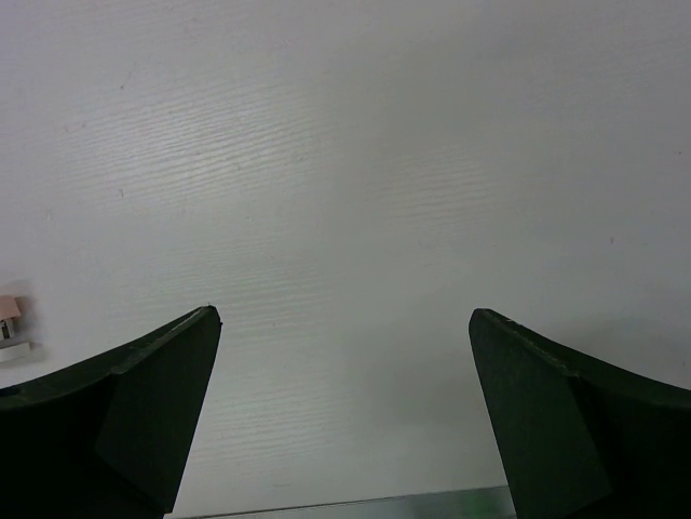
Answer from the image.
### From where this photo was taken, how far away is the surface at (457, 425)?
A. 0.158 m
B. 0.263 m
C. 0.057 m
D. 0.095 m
B

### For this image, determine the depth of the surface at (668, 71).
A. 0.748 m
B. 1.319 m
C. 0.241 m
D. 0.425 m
C

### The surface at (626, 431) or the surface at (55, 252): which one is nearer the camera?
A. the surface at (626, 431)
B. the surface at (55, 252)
A

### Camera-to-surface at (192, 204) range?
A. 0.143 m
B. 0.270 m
B

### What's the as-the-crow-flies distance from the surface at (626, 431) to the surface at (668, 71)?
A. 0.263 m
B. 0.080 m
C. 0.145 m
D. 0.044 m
A

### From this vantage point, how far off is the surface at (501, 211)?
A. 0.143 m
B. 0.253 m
B

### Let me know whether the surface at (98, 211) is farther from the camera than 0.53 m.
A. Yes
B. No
B

